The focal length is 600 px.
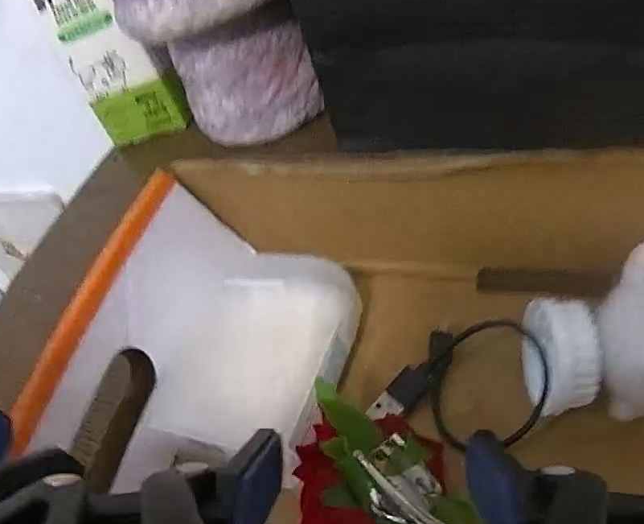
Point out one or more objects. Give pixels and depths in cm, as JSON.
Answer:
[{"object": "clip", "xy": [384, 489], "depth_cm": 16.7}]

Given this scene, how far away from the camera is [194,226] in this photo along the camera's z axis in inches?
10.62

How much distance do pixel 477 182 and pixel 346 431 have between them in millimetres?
102

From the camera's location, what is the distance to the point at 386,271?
26.9 cm

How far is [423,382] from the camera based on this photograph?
223 millimetres

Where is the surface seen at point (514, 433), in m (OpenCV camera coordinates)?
(0.068, 0.060, 0.197)

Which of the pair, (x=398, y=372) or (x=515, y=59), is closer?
(x=398, y=372)

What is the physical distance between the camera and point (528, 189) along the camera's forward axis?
0.207m

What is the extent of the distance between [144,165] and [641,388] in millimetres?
368

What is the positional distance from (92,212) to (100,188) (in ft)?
0.089

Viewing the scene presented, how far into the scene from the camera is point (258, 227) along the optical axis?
27.7cm

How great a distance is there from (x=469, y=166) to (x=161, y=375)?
14.8cm

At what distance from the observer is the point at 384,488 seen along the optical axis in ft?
0.547

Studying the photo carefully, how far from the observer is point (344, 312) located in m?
0.231

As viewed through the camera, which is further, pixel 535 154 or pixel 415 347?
pixel 415 347

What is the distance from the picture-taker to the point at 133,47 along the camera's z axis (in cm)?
39.4

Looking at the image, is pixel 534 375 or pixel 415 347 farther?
pixel 415 347

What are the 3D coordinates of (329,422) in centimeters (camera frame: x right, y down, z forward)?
(0.2, 4.9, 18.1)
